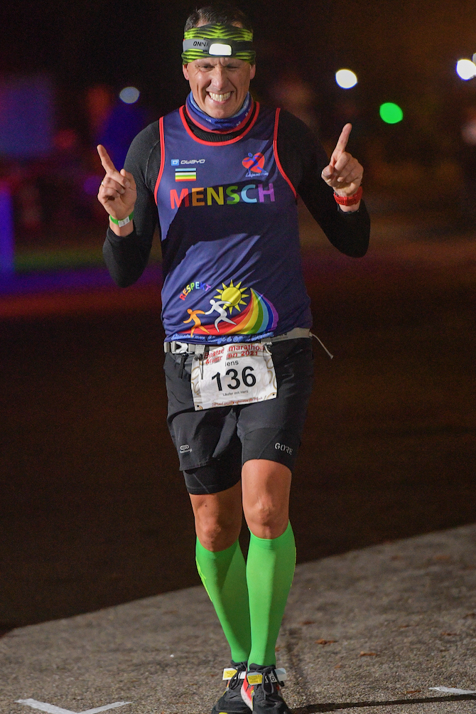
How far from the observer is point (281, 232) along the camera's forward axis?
888 cm

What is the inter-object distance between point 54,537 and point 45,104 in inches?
1919

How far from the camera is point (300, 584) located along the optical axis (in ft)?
42.9

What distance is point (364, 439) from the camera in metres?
20.5

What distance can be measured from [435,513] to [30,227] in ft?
196

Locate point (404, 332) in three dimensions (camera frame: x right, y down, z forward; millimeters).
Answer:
(2069, -304, 31941)

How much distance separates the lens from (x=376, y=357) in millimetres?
28358

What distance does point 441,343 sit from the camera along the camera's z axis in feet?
97.2

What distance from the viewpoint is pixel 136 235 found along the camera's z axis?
909cm

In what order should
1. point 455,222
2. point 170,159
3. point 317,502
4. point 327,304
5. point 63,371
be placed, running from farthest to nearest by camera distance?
point 455,222 > point 327,304 > point 63,371 > point 317,502 > point 170,159

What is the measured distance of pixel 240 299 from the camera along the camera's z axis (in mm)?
8820

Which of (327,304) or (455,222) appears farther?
(455,222)

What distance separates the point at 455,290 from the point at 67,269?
47.3 ft

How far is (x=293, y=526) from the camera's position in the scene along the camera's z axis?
15.5 meters

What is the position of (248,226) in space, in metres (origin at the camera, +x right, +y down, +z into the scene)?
(0.04, -0.45, 8.82)

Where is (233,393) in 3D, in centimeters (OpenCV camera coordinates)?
(-2, 13, 883)

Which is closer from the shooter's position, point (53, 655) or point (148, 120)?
point (53, 655)

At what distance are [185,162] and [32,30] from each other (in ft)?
228

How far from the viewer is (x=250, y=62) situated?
901 cm

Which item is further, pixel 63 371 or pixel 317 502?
pixel 63 371

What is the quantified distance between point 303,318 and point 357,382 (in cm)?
1648

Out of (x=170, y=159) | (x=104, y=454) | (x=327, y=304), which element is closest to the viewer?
(x=170, y=159)

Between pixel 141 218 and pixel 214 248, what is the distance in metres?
0.38
